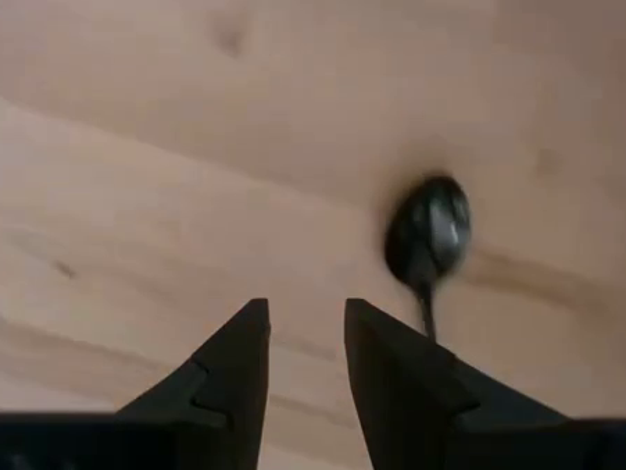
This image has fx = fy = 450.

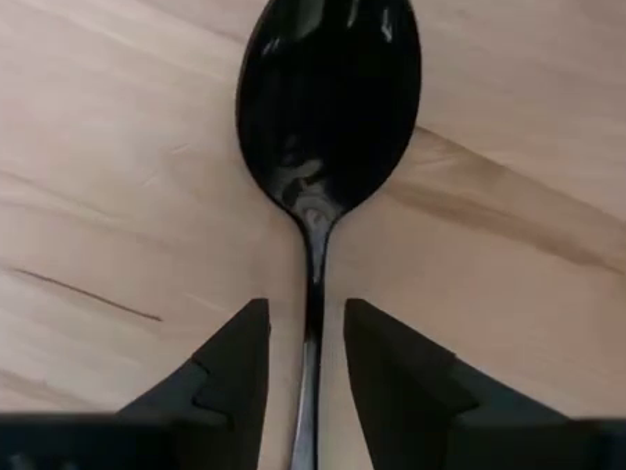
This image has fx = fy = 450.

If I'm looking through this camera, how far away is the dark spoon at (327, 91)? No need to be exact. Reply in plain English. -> I'd estimate 0.10 m.
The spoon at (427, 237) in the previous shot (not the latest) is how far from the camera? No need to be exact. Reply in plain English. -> The spoon at (427, 237) in the previous shot (not the latest) sits about 0.19 m away.
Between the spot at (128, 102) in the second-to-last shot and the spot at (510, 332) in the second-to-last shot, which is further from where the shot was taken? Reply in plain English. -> The spot at (510, 332) in the second-to-last shot is the more distant one.
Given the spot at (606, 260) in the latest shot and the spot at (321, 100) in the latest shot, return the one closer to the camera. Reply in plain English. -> The spot at (321, 100) in the latest shot is closest.
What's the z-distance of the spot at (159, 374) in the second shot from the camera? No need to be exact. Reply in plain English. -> Roughly 0.11 m.
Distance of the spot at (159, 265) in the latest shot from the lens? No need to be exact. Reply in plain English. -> Maybe 0.10 m.
